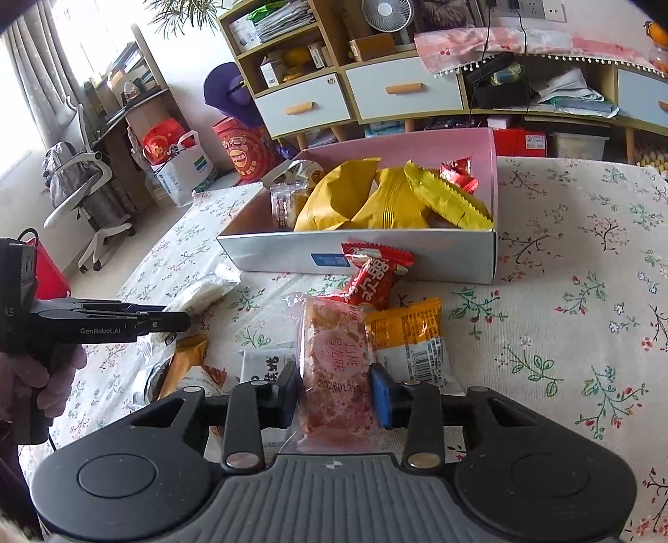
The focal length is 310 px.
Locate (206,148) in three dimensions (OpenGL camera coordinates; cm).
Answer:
(-78.9, 89.4, -162.8)

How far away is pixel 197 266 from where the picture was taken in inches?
14.52

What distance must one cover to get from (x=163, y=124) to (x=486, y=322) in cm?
182.1

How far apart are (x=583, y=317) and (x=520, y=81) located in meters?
0.913

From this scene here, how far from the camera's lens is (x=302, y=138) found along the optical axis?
3.817 ft

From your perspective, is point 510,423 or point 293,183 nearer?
point 510,423

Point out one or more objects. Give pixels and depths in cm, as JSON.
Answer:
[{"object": "tablecloth", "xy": [585, 251], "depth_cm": 19.0}]

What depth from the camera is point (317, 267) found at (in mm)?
262

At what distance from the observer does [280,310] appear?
0.852ft

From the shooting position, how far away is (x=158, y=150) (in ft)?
4.393

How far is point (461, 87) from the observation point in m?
0.755

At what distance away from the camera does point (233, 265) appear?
33.5cm

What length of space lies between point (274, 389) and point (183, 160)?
68.36 inches

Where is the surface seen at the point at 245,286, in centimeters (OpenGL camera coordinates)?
(-9.0, 0.9, -30.0)

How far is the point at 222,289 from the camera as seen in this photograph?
289mm

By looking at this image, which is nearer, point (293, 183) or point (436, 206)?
point (436, 206)

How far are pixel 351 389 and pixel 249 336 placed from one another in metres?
0.152

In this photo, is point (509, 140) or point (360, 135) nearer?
point (509, 140)
